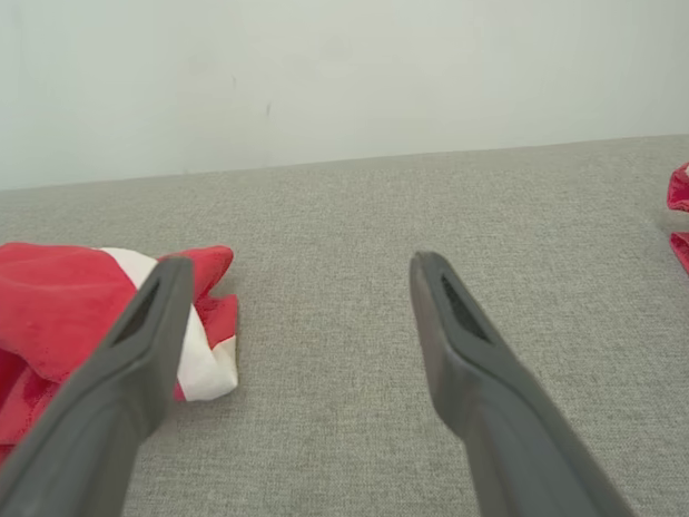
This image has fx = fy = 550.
Of the two, the spot at pixel (479, 235) and the spot at pixel (9, 0), which one is farther back?
the spot at pixel (9, 0)
Report the depth value at the spot at pixel (195, 178). [centimeters] Don't use digits.
forty-six centimetres
How far off is the spot at pixel (9, 0) from the spot at pixel (479, 75)? [centimeters] Don't use digits.
fifty-three centimetres
Can you tell how far the spot at pixel (91, 17) is from the camera? [centimeters] Don't use digits.
fifty-nine centimetres
From where this photo was taken, how far away is the spot at pixel (479, 75)? [centimeters] Don't use digits.
sixty-one centimetres
dist the spot at pixel (124, 124) to the spot at pixel (195, 178)? [centimeters] Don't use digits.
twenty-six centimetres
Report the point-to-point distance between the spot at pixel (91, 17) and the spot at pixel (479, 235). [centimeters] Don't use digits.
fifty-two centimetres
Estimate the distance from the camera to the spot at pixel (383, 85). [centimeters] Don't use digits.
sixty-two centimetres
